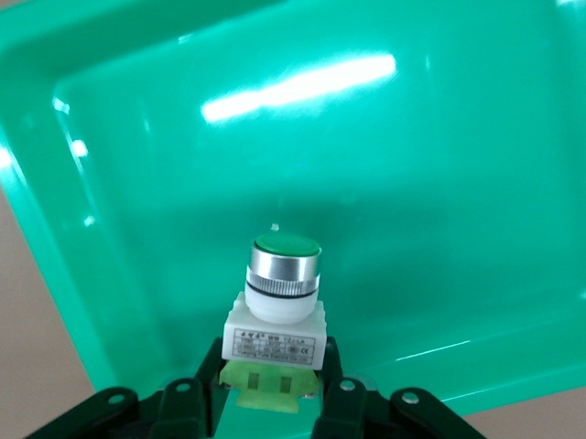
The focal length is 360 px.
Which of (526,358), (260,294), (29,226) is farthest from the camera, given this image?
(526,358)

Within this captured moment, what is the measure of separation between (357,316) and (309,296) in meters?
0.097

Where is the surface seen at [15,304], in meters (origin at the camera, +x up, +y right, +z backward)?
(-0.050, -0.174, -0.218)

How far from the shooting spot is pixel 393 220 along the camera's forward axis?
204 millimetres

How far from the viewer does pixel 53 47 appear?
0.170m

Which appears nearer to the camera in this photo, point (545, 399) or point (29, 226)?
point (29, 226)

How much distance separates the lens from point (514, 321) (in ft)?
0.703

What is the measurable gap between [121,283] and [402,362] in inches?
6.94

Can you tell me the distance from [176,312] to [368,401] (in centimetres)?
14.1

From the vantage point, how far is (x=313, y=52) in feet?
0.611

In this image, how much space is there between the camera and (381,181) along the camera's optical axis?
199 mm

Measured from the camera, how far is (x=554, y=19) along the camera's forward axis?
18.1 centimetres

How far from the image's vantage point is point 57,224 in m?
0.181

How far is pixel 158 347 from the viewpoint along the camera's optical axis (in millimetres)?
219

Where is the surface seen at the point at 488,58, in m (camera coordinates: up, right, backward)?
(0.087, 0.102, -0.186)

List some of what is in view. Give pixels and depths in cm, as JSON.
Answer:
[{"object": "green button", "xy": [279, 293], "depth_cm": 12.4}]

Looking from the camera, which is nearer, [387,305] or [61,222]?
[61,222]

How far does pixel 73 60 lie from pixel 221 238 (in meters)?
0.120
